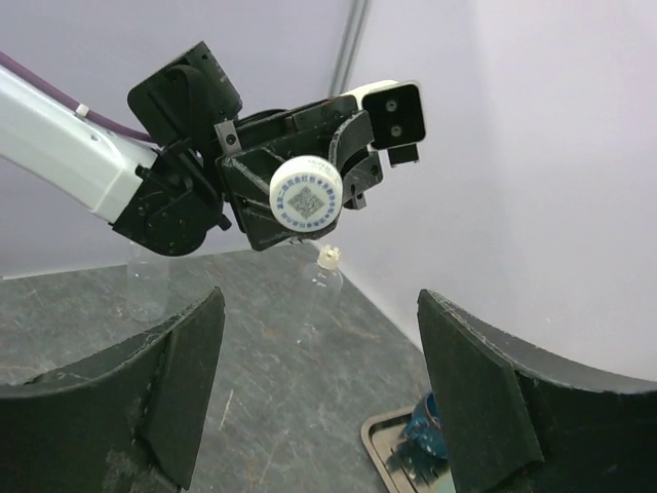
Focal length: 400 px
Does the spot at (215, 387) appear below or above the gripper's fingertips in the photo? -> The spot at (215, 387) appears below the gripper's fingertips in the photo.
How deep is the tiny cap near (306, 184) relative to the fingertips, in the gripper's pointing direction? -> Looks like 4.2 cm.
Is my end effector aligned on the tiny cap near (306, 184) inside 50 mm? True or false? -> True.
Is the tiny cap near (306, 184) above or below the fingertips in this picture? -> In the picture, the tiny cap near (306, 184) is above the fingertips.
